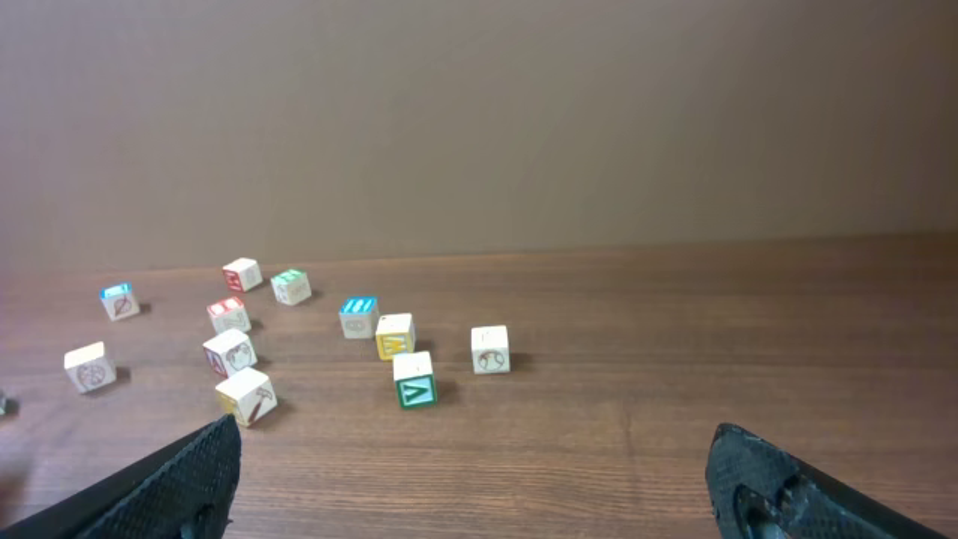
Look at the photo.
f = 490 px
Please indicate whether the robot's gripper is to the left or right of the green-faced cube at (x=413, y=379) in the image. Answer: right
Hey, the gripper's getting a bit close to the small wooden cube at (x=247, y=396) — which way should it scoot sideways to back off? Answer: right
Moving the gripper 500 mm ahead, are its fingertips carried past the green-faced cube at (x=413, y=379)? (Y/N) Answer: Y
